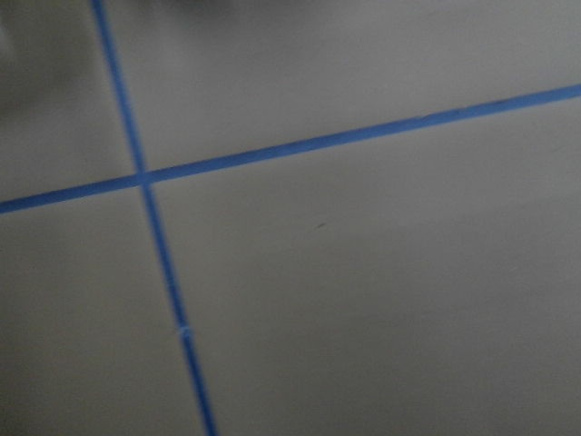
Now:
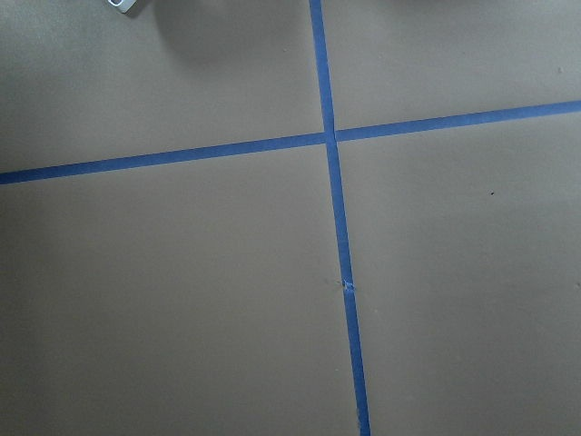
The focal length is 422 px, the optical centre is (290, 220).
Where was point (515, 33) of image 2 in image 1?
[503, 15]
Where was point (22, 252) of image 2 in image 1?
out of view
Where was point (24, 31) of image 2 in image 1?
out of view
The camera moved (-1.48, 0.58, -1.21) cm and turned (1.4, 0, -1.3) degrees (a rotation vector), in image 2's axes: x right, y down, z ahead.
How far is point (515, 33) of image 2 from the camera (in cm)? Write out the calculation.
In image 1: (503, 15)
Lens distortion: small
Without the rotation = (503, 15) rotated by (-1.4, 0, 1.3) degrees = (505, 32)
Shift in x = 505 − 515 = -10 px
Pixels from centre = 505 − 290 = 215 px
Depth = (focal length × move right − pixels from centre × move ahead) ÷ shift = (422 × (-1.48) − 215 × (-1.21)) ÷ (-10) = (-624.56 − (-260.15)) ÷ (-10) = -364.41 ÷ (-10) = 36.4 cm
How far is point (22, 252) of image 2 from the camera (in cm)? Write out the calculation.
In image 1: out of view, so can't triangulate
Depth by eye ≈ 37.8 cm
